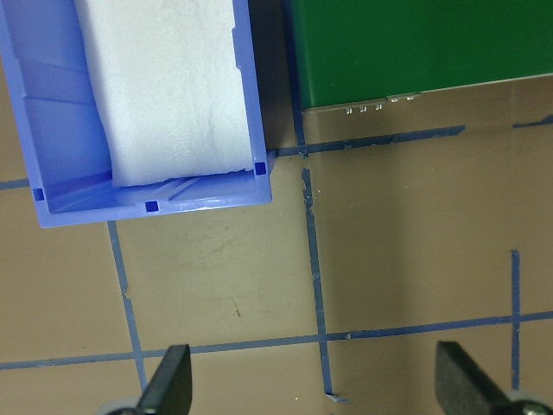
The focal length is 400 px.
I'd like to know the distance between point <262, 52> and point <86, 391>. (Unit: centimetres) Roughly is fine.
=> 48 centimetres
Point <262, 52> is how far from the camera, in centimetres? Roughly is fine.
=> Estimated at 43 centimetres.
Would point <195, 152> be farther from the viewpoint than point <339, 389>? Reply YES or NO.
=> NO
